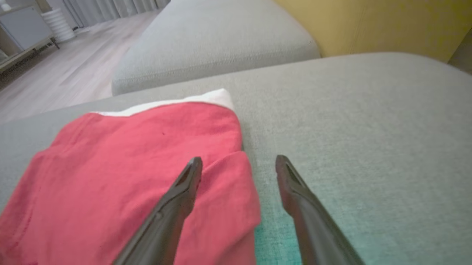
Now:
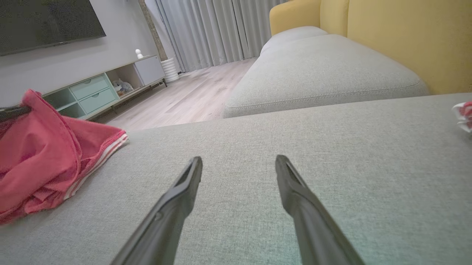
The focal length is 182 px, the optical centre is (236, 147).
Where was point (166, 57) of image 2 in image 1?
[49, 7]
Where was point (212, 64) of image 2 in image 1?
[118, 15]
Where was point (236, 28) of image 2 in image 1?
out of view
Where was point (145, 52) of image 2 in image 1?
[17, 2]
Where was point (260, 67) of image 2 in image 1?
[158, 23]
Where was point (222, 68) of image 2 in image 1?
[132, 21]
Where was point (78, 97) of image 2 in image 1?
out of view
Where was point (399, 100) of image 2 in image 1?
[277, 69]
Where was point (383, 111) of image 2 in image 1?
[258, 84]
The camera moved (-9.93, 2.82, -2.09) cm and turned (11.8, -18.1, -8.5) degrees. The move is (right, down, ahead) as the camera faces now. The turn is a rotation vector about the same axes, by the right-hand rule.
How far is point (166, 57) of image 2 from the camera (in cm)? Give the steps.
In image 1: (49, 7)
Lens distortion: too large to triangulate
Depth by eye ~ 302.5 cm
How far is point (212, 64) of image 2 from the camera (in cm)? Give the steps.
In image 1: (118, 15)
Lens distortion: too large to triangulate
Depth by eye ~ 354.5 cm
